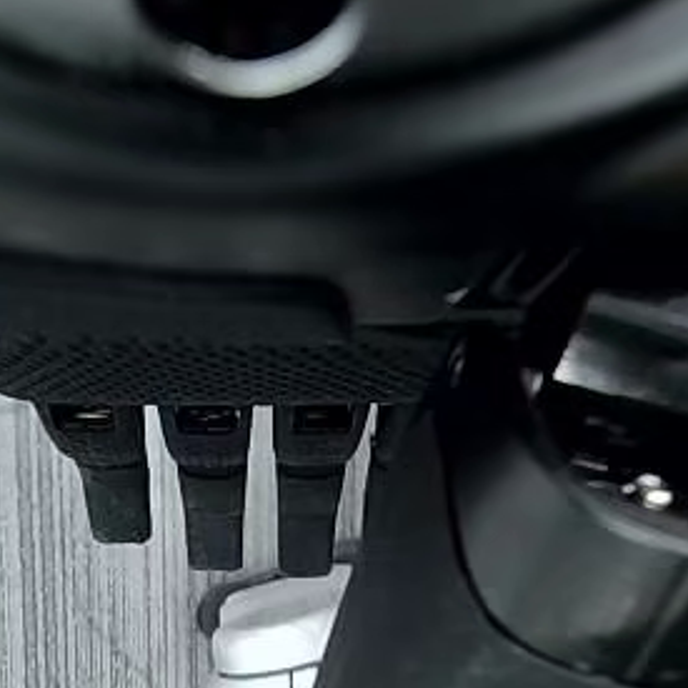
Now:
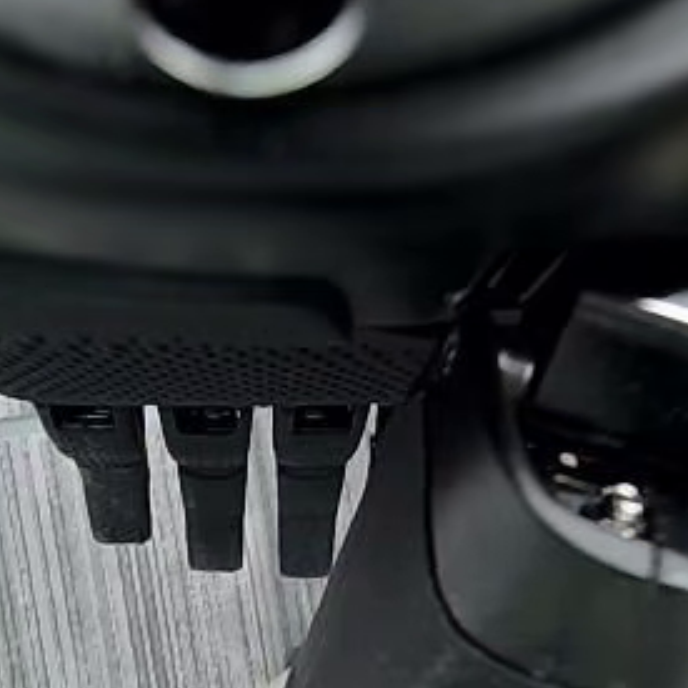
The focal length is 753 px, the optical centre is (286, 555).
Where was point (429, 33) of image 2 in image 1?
on the gripper
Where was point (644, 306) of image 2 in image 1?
moved
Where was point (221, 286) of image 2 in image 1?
on the gripper
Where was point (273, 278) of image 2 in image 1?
on the gripper
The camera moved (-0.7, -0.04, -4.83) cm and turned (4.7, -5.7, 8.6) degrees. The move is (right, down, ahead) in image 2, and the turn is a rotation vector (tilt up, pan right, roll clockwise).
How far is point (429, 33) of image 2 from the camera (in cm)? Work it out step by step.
In image 1: it moves with the camera, so can't triangulate
Depth by eye ~ 4.6 cm
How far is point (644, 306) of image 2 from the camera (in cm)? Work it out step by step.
In image 1: it moved, so can't triangulate
Depth by eye ~ 6.3 cm
